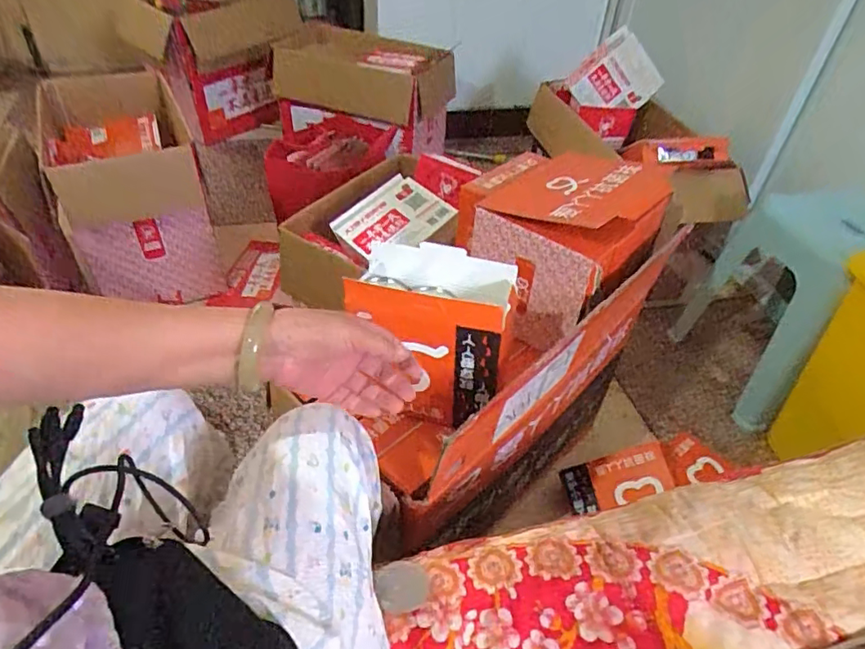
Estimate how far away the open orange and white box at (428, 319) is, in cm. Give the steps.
Opposite edges: (435, 243), (435, 422)
Real size ~ 23.3 cm
Apparent size = 422 - 243 = 179 px
Focal length ~ 560 px
Depth = focal length * real size / apparent size = 560 * 23.3 / 179 = 72.9 cm
